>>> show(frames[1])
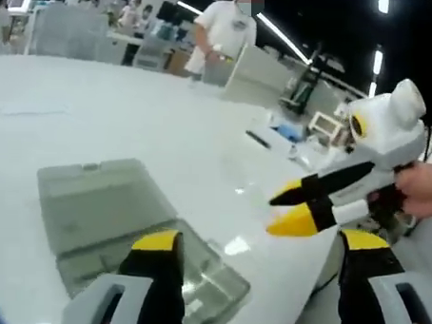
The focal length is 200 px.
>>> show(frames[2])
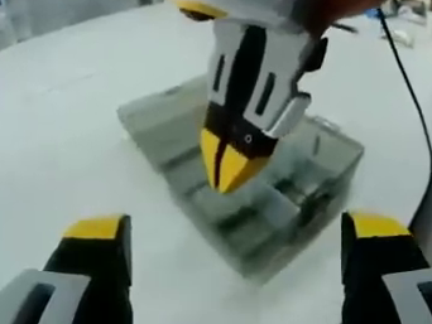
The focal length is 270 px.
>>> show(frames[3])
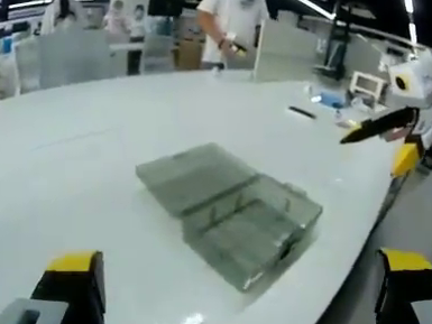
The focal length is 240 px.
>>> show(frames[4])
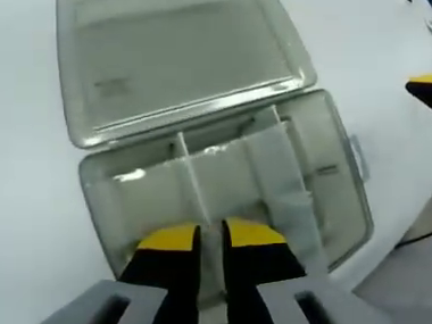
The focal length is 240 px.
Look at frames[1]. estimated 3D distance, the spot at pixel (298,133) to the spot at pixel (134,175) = 97 cm
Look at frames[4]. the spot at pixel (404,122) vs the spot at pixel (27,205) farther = The spot at pixel (404,122)
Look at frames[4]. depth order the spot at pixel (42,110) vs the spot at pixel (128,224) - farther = The spot at pixel (42,110)
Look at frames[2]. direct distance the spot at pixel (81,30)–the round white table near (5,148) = 66 cm
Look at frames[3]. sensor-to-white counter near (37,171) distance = 37 cm
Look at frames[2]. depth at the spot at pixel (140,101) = 32 cm
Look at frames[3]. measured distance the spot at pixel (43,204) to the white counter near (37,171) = 11 cm
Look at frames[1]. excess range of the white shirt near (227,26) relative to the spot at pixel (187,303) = 109 cm
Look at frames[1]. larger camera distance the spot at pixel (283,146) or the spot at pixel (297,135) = The spot at pixel (297,135)
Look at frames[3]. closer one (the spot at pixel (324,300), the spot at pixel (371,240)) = The spot at pixel (324,300)
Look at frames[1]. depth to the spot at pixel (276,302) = 21 cm
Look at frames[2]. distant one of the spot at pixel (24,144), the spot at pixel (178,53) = The spot at pixel (178,53)
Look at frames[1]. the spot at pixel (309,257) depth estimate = 31 cm
